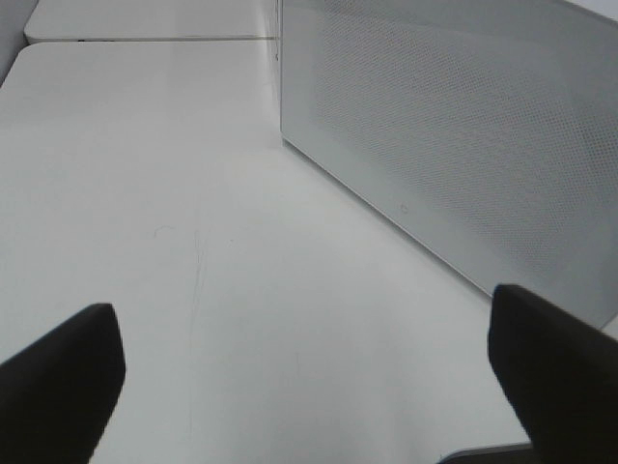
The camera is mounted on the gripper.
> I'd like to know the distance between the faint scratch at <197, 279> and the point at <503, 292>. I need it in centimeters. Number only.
33.7
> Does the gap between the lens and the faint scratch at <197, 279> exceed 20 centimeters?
yes
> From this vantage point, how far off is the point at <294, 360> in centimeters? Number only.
37.2
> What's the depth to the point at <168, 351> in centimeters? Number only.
37.2
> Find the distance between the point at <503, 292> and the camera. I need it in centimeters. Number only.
11.4
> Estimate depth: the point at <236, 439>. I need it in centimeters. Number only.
33.2
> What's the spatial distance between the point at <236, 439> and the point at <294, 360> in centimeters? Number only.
7.0
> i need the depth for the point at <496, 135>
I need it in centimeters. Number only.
32.4
